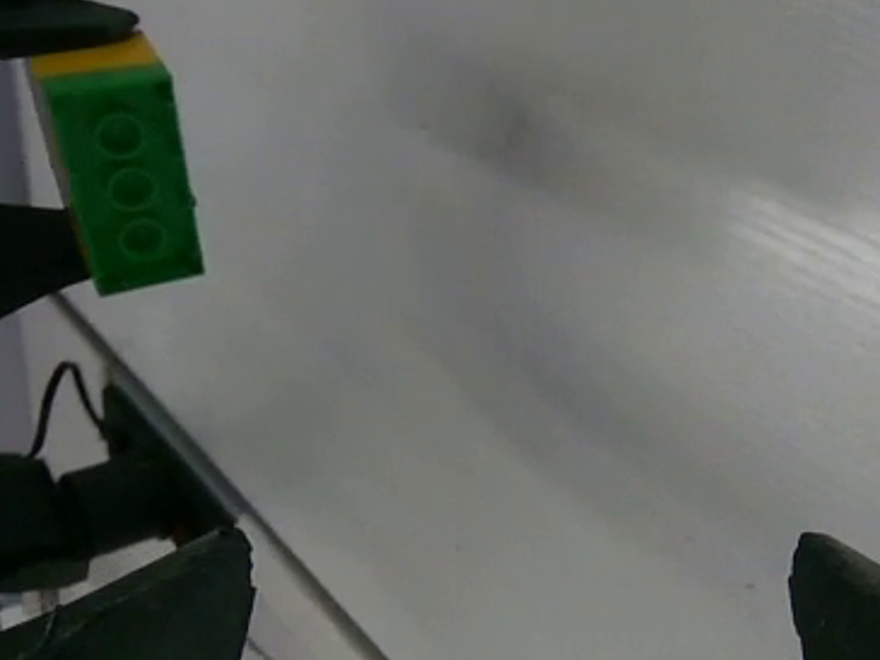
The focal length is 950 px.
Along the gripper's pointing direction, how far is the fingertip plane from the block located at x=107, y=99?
13.9 cm
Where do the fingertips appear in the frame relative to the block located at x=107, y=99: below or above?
Below
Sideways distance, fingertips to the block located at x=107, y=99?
Left by 11.1 cm
